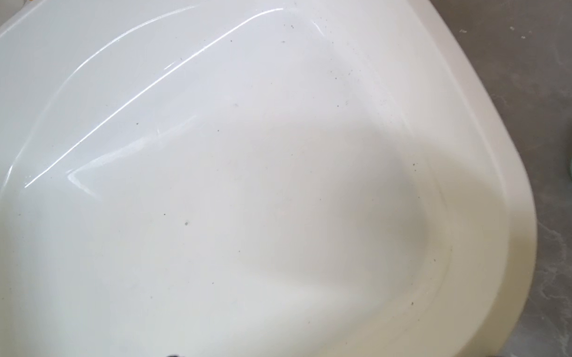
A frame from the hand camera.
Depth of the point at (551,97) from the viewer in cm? Estimated at 16.9 centimetres.
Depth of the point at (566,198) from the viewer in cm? Estimated at 15.3 centimetres.
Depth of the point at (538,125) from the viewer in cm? Estimated at 16.8 centimetres.
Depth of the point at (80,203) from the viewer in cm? Estimated at 28.2 centimetres.
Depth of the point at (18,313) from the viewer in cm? Estimated at 27.2 centimetres.
